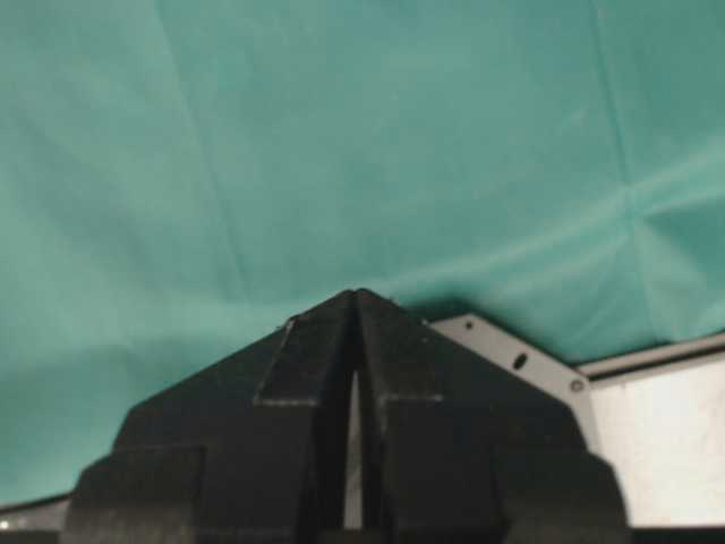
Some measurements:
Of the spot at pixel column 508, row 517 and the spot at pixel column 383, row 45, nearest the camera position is the spot at pixel column 508, row 517.
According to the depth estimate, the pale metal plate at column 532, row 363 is 44 centimeters from the camera.
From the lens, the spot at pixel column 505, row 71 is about 43 centimeters away.
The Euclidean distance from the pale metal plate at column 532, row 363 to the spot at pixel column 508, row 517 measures 38 centimeters.
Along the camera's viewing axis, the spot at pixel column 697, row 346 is 47 centimeters out.
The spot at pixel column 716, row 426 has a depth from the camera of 47 centimeters.
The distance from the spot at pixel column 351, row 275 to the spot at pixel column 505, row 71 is 15 centimeters.
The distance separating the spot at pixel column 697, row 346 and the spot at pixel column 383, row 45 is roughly 27 centimeters.
